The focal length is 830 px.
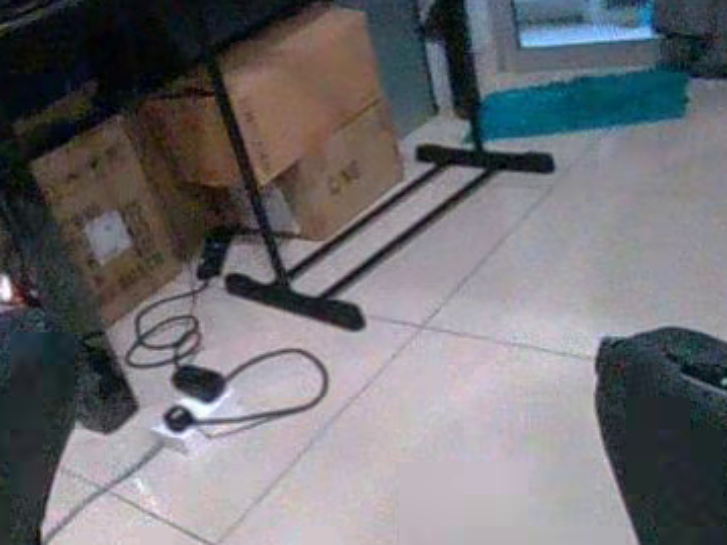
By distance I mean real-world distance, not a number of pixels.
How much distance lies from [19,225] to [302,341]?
1.709ft

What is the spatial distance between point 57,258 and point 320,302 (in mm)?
475

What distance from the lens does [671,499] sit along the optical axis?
8.8 centimetres

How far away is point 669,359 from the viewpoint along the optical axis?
0.287ft

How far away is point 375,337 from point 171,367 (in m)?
0.377

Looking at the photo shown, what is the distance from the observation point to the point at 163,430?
4.164 feet

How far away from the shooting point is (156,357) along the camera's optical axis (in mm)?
1509

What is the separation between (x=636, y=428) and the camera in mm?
90

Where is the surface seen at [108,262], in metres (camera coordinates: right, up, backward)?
(-0.512, 0.020, -1.626)

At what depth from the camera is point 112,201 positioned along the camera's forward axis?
1619 millimetres

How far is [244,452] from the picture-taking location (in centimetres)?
123.5

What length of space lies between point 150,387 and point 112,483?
0.231 metres

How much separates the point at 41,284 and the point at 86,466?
1.000 ft

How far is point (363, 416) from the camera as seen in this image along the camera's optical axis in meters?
1.252

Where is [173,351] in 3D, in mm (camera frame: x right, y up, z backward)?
(-355, -149, -1520)

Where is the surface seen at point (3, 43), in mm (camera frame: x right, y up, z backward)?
(-505, 322, -1125)

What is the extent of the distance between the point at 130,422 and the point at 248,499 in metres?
0.321

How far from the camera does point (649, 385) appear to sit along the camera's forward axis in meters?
0.088
